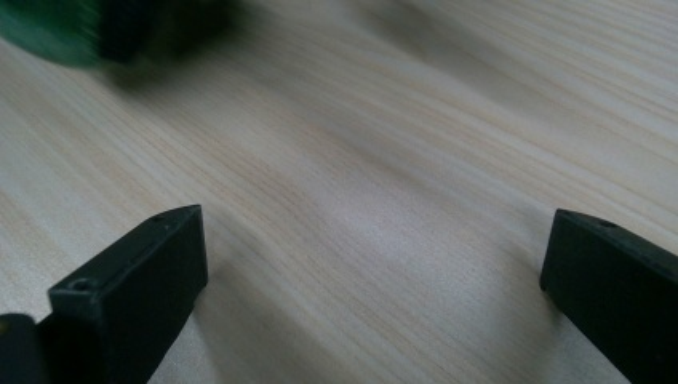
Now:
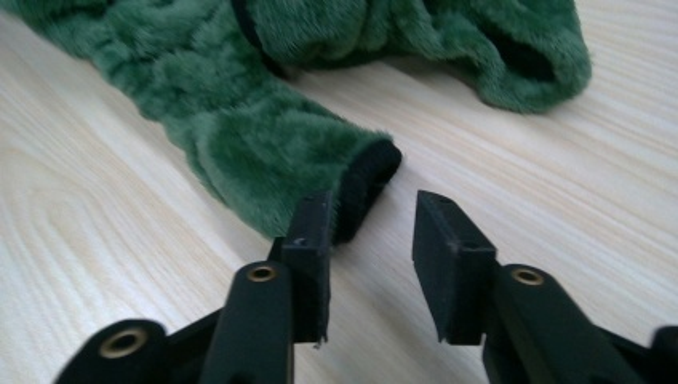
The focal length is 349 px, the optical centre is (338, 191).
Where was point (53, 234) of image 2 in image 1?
out of view
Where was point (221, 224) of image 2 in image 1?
hidden
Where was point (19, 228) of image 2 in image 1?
out of view
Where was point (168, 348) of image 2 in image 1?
on the gripper
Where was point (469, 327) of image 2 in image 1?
on the gripper
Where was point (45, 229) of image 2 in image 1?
out of view
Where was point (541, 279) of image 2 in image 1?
on the gripper
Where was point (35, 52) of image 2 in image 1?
out of view
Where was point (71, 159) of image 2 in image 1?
out of view
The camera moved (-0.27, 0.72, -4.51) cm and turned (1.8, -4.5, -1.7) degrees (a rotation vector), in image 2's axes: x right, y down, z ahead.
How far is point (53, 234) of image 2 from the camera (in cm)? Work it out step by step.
Same point in image 1: out of view, so can't triangulate
Estimated depth: about 15.1 cm
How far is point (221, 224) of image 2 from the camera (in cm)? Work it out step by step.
Same point in image 1: hidden, so can't triangulate
Estimated depth: about 14.8 cm
